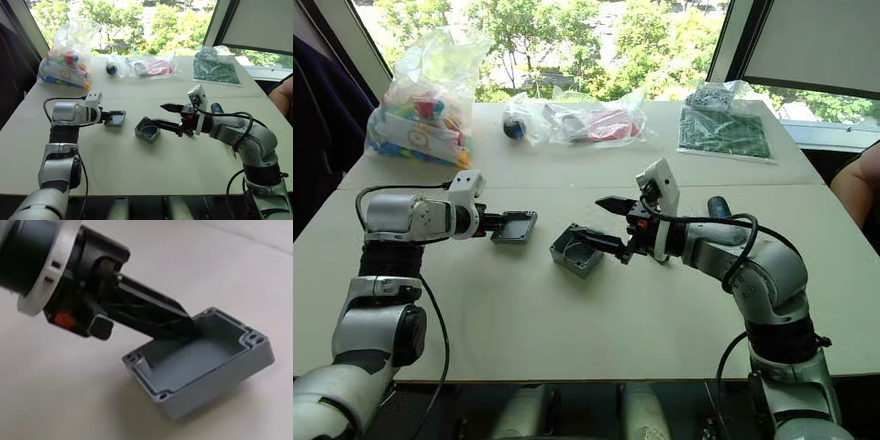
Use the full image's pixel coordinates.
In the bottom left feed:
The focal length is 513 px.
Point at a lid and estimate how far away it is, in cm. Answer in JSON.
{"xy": [204, 359], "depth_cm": 31.4}
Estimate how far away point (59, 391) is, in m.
0.375
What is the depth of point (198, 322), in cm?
33.8
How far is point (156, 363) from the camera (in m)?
0.333
